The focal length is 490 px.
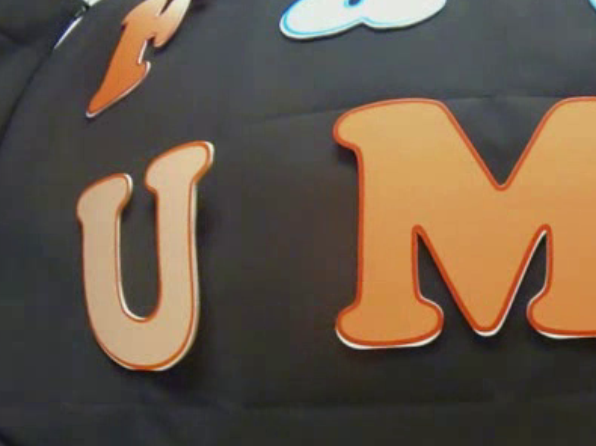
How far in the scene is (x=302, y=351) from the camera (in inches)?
19.79

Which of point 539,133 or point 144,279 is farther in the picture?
point 144,279

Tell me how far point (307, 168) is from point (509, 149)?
0.216m

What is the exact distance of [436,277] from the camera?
0.466 meters

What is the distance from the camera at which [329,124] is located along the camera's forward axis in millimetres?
539

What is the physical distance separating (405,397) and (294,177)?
29.2 centimetres

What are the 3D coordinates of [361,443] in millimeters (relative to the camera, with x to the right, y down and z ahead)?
(53, 262, 466)

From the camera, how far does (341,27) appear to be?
1.873 feet

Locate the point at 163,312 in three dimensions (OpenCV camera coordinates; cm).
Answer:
(-17.4, 10.7, 58.3)

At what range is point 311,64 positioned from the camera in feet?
1.874

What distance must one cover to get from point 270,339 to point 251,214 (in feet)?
0.507

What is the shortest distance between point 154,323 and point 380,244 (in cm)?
30.6

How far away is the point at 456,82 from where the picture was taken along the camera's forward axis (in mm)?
500

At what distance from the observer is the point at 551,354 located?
414 mm

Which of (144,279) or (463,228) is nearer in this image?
(463,228)

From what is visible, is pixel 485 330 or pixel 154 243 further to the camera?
pixel 154 243

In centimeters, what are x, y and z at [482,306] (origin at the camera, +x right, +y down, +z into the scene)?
(18.0, 9.3, 44.0)

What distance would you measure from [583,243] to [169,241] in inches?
18.72

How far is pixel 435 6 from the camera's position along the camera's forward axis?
0.542 metres

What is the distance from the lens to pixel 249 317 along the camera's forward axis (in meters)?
0.529

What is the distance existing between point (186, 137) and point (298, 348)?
0.334 m
